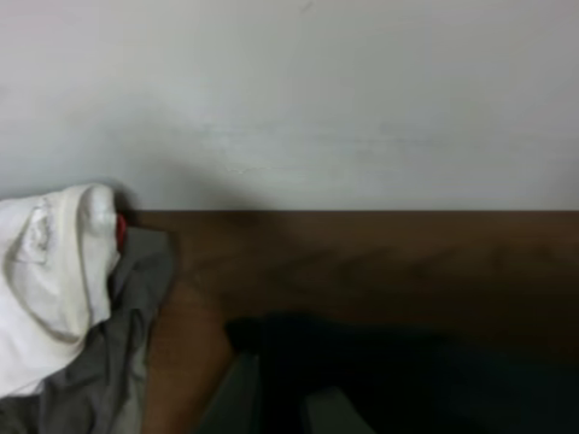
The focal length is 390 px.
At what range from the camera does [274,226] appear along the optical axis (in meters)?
0.55

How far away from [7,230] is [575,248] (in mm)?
770

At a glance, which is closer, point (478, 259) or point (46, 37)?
point (46, 37)

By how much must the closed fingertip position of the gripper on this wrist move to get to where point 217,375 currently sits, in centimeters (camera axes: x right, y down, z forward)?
(-7.5, 13.8, 32.7)

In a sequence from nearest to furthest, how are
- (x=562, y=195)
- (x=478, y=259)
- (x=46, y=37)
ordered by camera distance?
(x=46, y=37), (x=478, y=259), (x=562, y=195)

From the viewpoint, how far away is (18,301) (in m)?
0.31

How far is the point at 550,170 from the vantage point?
1.904 ft

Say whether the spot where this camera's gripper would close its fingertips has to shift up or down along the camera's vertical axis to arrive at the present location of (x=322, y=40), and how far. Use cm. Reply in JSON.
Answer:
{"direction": "up", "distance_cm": 19.8}

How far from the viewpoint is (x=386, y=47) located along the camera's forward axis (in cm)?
37.9

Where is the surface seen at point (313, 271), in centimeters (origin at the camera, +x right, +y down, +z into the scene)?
(3.1, 7.3, 52.1)

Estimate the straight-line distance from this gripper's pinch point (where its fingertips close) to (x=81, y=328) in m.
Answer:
0.28

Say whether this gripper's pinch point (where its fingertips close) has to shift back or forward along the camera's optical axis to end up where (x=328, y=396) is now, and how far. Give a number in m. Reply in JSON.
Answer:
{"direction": "back", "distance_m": 0.031}

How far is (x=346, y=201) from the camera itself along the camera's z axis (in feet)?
1.89

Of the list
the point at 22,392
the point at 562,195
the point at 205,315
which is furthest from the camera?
the point at 562,195

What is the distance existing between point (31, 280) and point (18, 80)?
0.607 feet

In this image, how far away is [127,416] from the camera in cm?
36.8

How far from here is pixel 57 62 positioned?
1.126ft

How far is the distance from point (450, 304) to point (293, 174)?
0.27 metres

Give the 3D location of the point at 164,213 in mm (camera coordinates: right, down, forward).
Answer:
(-171, -4, 531)

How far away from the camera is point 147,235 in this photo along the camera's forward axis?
0.42 m

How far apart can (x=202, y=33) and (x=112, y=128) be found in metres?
0.15

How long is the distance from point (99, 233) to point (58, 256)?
0.134 feet

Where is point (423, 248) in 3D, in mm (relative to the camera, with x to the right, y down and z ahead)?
(196, 47, 577)

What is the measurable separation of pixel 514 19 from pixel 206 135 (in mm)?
328

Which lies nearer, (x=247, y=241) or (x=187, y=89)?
(x=187, y=89)

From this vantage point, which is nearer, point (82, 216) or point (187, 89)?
point (82, 216)

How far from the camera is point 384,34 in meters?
0.37
